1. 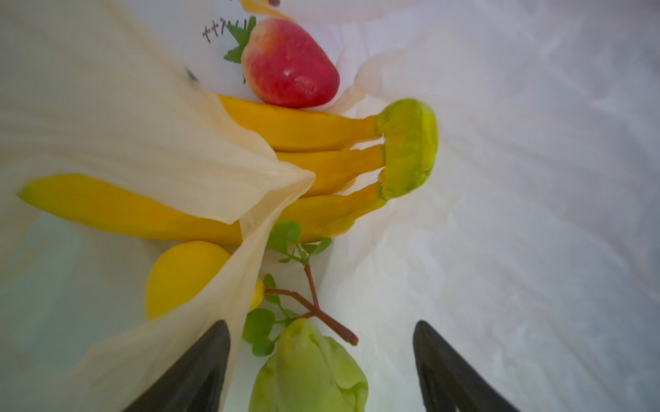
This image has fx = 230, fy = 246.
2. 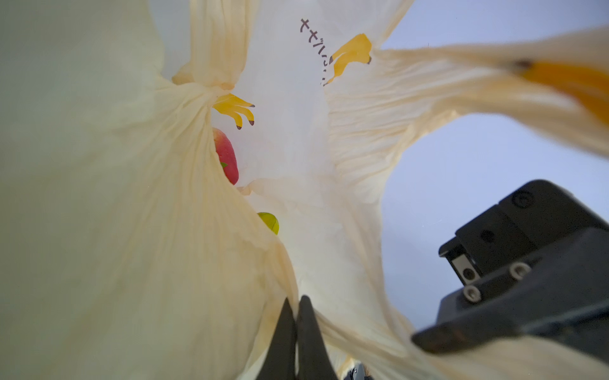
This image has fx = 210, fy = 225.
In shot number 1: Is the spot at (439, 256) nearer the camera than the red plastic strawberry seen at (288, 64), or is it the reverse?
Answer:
the red plastic strawberry seen at (288, 64)
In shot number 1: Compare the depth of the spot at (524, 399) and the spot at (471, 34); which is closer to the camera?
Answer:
the spot at (524, 399)
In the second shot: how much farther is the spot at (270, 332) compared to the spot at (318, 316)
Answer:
3 cm
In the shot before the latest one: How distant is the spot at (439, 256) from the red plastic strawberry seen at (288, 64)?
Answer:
21 cm
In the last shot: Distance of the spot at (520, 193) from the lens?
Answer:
13 cm
